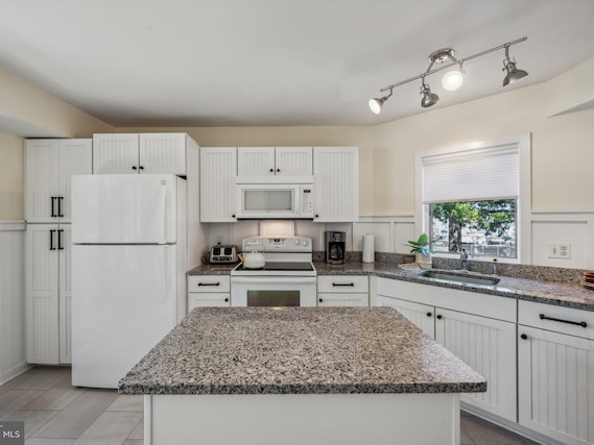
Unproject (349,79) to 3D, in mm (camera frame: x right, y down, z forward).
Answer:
(397, -1100, 2205)

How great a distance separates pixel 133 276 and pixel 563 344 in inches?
114

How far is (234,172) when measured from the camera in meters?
2.93

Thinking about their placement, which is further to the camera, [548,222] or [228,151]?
[228,151]

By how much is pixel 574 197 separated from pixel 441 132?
1.12 metres

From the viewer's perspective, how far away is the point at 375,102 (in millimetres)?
1820

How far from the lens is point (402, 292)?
237 centimetres

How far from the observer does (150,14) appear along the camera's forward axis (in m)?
1.46

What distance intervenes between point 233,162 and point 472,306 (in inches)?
95.0

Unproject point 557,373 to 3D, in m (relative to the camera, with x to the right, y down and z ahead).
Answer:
(1.50, 0.87, 1.70)

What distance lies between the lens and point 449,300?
6.92 feet

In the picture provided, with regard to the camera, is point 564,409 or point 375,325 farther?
point 564,409

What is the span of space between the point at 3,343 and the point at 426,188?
13.3ft

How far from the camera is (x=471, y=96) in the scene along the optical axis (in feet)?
8.19

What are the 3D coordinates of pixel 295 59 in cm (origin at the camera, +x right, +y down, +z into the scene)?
(-1, -110, 193)

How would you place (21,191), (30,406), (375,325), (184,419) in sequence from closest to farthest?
(184,419), (375,325), (30,406), (21,191)

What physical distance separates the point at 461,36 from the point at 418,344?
1.74m

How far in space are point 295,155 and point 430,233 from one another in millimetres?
1578

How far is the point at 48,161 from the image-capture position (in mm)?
2495

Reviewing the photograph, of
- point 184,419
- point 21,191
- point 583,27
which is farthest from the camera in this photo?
point 21,191

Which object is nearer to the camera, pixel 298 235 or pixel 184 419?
pixel 184 419

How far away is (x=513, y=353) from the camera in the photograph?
1848 mm

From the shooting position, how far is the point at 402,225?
3.03 meters
